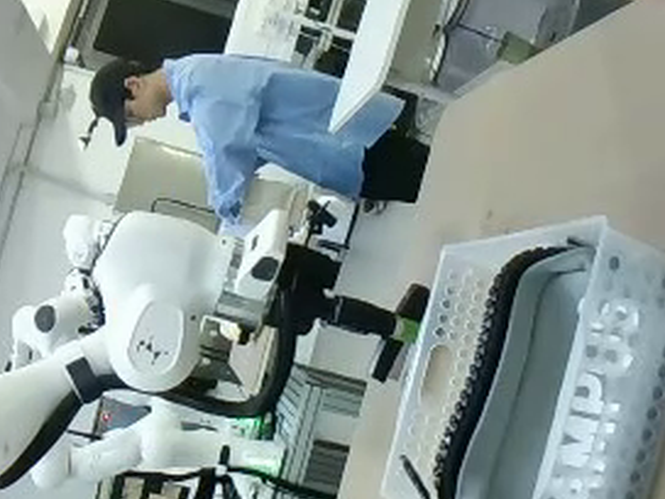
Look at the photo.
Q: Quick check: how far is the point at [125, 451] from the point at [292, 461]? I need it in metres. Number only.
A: 0.531
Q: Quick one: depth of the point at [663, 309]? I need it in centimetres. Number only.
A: 45.6
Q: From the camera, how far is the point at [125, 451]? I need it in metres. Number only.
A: 2.089
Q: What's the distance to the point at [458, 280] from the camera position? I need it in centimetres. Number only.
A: 71.0
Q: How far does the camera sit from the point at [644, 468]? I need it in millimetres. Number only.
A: 449
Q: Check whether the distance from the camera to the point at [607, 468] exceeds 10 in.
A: Yes
